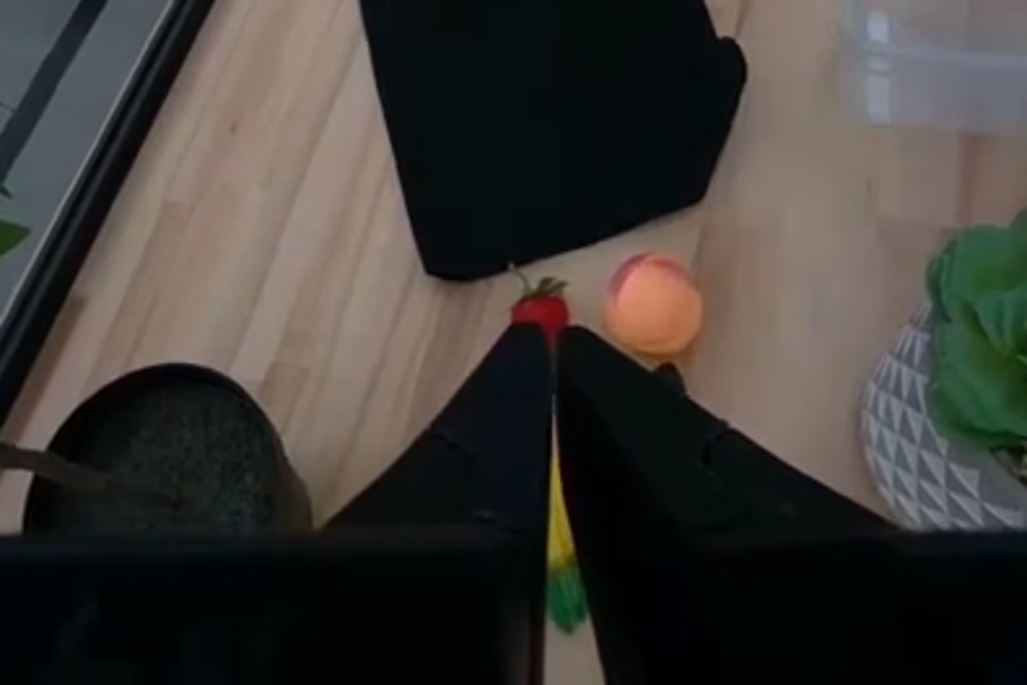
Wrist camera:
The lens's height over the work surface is 44.7 cm.
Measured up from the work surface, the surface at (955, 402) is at 14.5 cm.
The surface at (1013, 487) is 11.9 cm above the work surface.
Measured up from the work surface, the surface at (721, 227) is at 0.0 cm.
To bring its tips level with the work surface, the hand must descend 34.2 cm.
